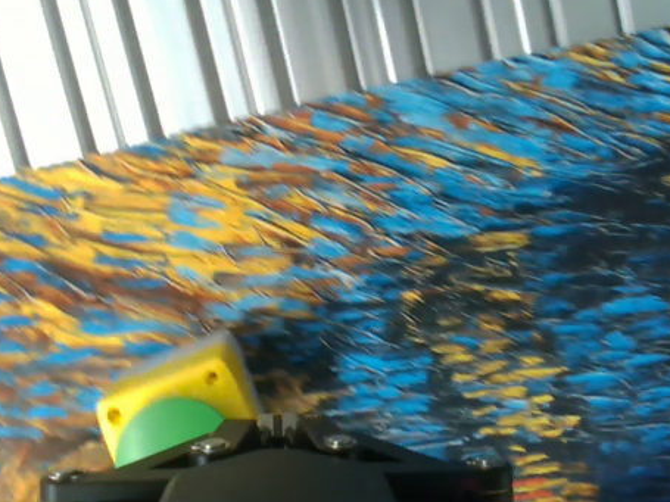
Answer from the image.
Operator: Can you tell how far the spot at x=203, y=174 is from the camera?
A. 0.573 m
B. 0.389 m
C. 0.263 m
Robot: B
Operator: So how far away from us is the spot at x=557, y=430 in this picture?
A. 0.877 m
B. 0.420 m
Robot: B
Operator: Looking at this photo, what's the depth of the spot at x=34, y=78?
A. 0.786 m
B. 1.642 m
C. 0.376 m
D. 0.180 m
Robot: C
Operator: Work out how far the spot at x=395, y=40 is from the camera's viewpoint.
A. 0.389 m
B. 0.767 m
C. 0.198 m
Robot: A
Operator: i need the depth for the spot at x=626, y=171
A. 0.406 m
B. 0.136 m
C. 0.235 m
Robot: A
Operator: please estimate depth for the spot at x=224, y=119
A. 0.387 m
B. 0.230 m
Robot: A
